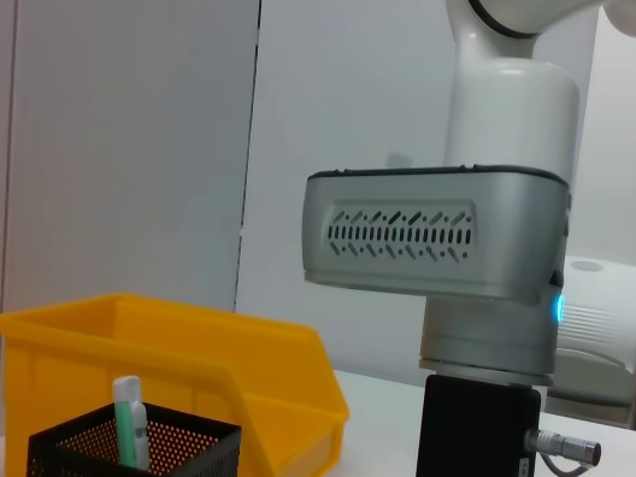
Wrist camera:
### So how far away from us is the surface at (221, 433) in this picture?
Maybe 36.0 cm.

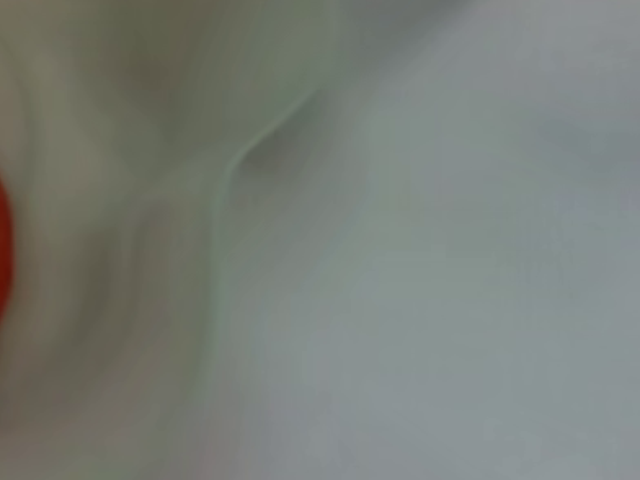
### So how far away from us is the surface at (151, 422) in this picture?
Maybe 20.1 cm.

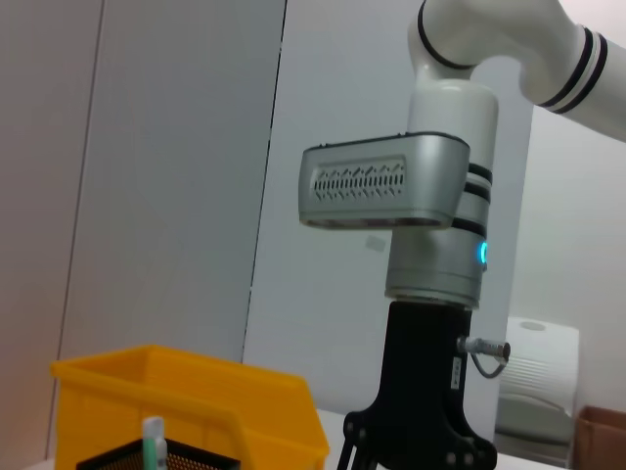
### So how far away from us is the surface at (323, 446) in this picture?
Maybe 54.8 cm.

